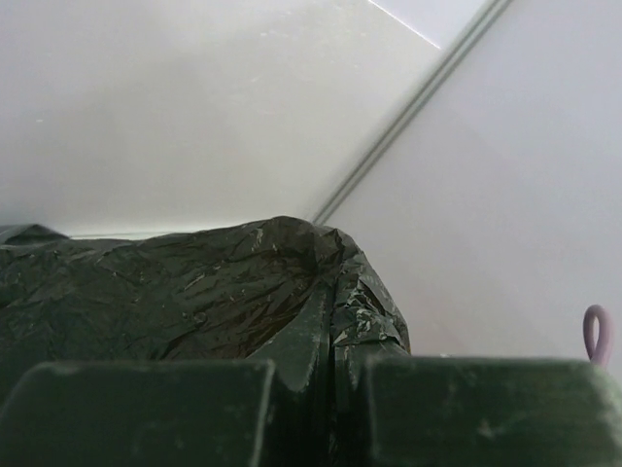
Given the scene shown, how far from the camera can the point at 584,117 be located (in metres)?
0.750

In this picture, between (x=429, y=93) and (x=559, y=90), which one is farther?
(x=429, y=93)

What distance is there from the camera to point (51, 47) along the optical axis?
52.9 centimetres

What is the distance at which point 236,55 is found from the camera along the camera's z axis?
667 millimetres

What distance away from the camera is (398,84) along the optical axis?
0.924m

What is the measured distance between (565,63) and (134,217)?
2.884 ft

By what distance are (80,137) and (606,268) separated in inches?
36.04

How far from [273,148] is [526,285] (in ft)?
1.954

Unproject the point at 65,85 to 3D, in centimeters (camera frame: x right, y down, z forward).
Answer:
(-32.2, -19.5, 57.3)

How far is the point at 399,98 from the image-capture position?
0.970 meters

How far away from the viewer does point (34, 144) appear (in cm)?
61.3

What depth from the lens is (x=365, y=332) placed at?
9.3cm

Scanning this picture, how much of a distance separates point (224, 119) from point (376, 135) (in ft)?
1.404

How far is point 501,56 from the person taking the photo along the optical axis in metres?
0.853

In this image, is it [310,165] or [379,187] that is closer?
[310,165]

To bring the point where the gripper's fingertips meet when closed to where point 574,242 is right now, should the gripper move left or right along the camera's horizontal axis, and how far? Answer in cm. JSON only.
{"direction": "right", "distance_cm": 49.9}

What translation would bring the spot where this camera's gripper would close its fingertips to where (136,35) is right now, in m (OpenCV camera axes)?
(-0.237, -0.279, 0.418)

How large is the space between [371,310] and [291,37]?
2.209ft

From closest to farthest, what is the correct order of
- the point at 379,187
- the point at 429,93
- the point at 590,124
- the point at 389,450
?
the point at 389,450
the point at 590,124
the point at 429,93
the point at 379,187

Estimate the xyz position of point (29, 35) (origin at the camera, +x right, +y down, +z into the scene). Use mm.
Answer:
(-327, -230, 508)

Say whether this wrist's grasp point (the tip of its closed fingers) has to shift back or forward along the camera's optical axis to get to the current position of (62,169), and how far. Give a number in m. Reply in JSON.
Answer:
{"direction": "forward", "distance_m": 0.519}

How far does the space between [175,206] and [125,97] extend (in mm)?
280

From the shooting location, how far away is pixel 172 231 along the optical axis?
0.922 meters

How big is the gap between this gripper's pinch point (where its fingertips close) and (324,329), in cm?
5.4

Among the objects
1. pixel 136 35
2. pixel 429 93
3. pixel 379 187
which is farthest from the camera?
pixel 379 187

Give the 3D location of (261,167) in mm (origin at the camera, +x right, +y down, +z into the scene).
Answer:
(-104, -141, 917)

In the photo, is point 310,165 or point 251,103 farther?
point 310,165
